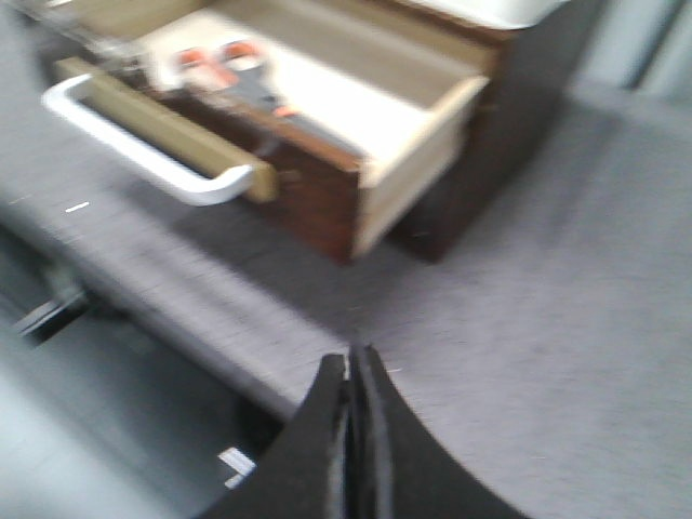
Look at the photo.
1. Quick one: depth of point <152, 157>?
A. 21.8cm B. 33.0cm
B
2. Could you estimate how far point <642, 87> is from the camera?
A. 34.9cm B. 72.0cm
B
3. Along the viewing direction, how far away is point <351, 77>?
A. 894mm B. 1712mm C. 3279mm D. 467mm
D
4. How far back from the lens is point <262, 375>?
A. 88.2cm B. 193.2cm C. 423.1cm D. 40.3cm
D
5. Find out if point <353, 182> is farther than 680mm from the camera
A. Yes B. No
B
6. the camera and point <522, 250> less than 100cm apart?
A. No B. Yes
B
